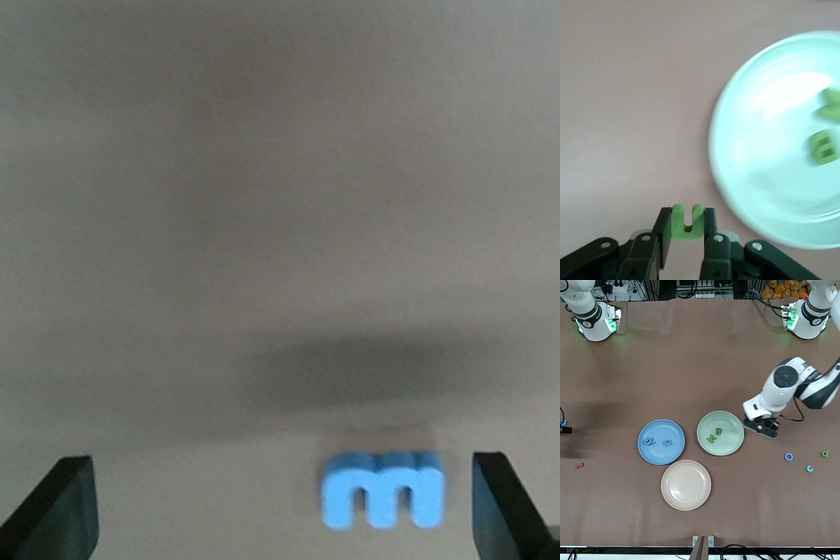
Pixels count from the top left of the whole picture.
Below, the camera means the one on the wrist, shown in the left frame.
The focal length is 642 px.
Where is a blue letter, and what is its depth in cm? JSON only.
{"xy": [382, 491], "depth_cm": 19.1}
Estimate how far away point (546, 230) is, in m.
0.166
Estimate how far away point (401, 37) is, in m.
0.147
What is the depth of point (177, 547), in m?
0.208
